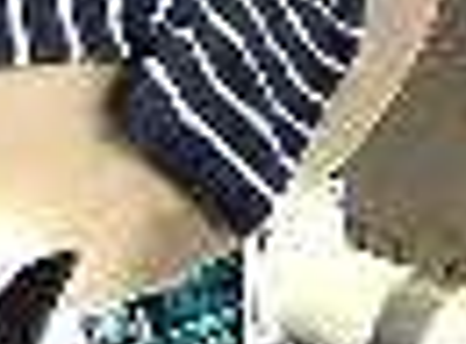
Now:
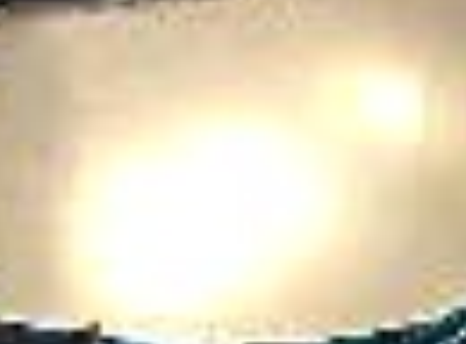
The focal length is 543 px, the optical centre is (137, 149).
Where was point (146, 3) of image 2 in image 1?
out of view
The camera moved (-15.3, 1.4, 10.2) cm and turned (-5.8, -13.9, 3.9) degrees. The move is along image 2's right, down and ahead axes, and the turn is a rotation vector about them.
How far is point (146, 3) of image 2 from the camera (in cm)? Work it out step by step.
In image 1: out of view, so can't triangulate
Depth by eye ≈ 12.2 cm
